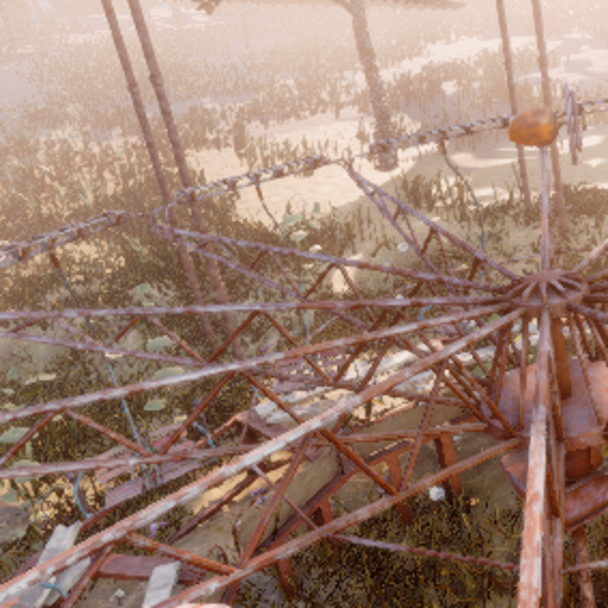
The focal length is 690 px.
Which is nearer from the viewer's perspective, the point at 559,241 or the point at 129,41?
the point at 559,241

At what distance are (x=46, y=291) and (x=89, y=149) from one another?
1797 centimetres

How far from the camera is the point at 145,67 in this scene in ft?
168

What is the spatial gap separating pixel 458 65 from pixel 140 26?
108 feet

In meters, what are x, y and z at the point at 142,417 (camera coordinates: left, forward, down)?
(2.94, 13.90, 2.17)

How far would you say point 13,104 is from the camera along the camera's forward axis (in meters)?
44.1

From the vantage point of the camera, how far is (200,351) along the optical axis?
15.1 m

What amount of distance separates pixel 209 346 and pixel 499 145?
57.4ft

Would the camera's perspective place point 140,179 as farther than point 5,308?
Yes

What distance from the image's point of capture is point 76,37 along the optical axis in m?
73.1

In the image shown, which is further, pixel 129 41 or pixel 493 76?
pixel 129 41

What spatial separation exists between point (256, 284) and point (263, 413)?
22.8ft

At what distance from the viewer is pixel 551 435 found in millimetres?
3243

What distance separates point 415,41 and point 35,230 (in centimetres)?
3416

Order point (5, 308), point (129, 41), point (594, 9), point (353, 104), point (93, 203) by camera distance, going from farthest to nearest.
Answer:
point (129, 41) → point (594, 9) → point (353, 104) → point (93, 203) → point (5, 308)

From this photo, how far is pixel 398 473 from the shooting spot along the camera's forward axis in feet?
26.9

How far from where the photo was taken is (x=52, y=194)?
91.0 feet

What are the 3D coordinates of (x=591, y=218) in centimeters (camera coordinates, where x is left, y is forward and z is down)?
(-649, 1455, -193)

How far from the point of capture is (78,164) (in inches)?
1317

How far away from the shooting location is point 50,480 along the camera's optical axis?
12.0 meters

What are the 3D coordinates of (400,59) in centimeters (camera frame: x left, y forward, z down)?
(-659, 4461, -1616)

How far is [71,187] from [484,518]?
2387 centimetres

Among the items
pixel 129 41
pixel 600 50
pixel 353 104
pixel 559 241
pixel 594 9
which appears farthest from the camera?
pixel 129 41
